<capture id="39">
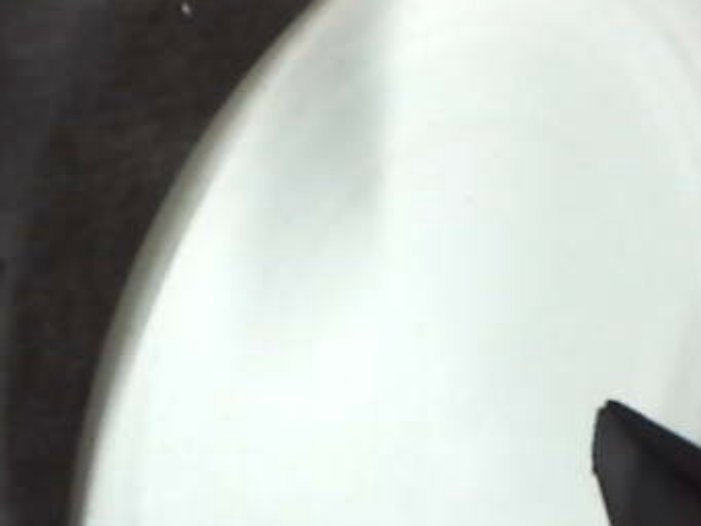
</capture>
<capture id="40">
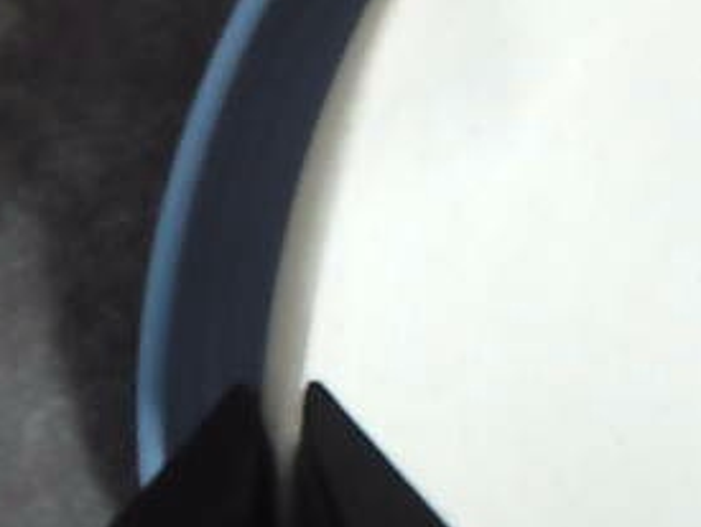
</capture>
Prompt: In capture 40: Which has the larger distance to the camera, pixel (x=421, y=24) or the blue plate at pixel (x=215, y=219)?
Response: The more distant is the blue plate at pixel (x=215, y=219).

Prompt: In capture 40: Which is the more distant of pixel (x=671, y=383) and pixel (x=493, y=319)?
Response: Pixel (x=671, y=383) sits farther back.

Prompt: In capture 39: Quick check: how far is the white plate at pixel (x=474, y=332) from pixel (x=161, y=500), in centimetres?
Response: ~7 centimetres

